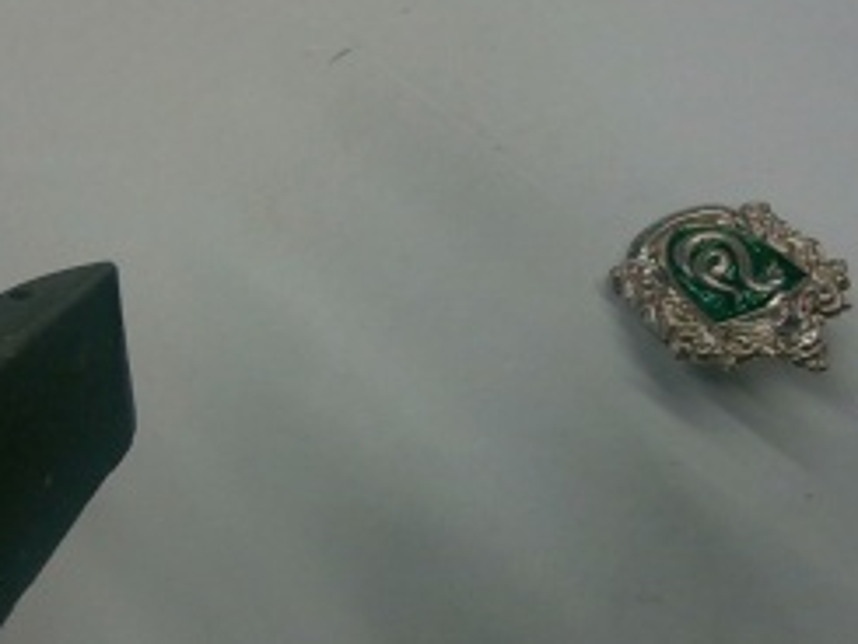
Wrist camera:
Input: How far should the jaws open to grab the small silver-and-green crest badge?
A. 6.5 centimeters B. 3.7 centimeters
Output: B.
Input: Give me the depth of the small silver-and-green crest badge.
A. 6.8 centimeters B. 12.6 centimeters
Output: B.
